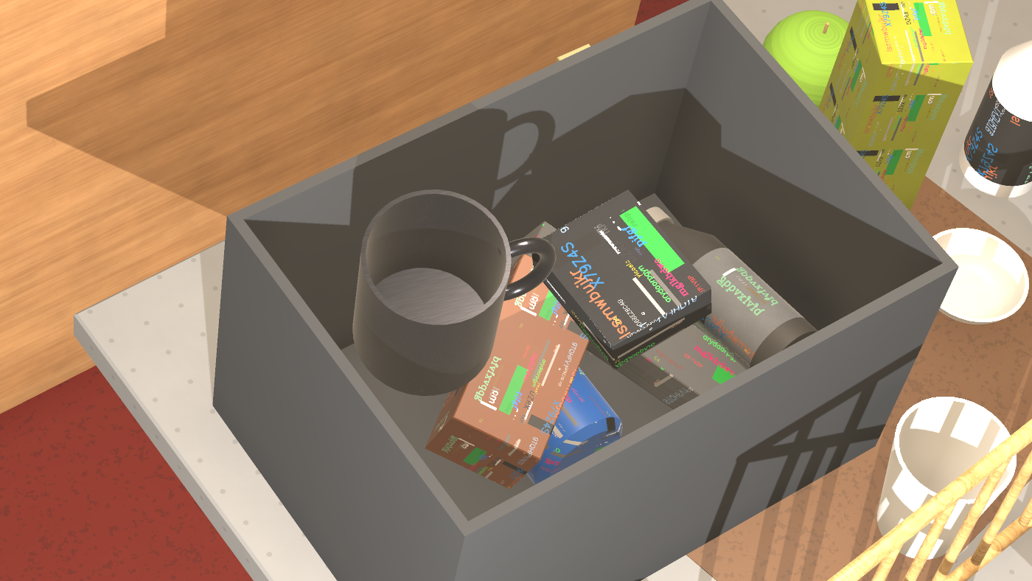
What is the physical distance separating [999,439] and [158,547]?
3.075ft

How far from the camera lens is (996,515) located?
69.99 inches

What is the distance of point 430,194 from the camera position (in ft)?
5.39

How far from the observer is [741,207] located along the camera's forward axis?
1.89 meters

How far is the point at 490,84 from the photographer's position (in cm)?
262.9

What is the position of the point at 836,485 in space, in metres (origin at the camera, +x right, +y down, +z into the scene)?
(0.221, 0.134, 1.863)

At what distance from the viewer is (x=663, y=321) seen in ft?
5.55

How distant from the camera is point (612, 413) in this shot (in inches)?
70.69

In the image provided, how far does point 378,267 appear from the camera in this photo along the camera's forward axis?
170.4 cm

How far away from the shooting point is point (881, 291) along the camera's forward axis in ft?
5.84

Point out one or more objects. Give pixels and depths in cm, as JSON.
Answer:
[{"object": "box", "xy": [898, 85], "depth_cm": 186.9}]

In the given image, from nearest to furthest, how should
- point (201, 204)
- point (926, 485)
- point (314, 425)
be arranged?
point (314, 425), point (926, 485), point (201, 204)

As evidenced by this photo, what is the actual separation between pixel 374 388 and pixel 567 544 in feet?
0.81

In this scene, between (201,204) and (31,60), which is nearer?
(31,60)

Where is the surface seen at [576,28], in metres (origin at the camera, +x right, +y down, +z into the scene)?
(0.059, -0.257, 2.652)

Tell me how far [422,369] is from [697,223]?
1.160ft

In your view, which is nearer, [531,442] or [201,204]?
[531,442]

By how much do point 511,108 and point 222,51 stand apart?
0.60 meters
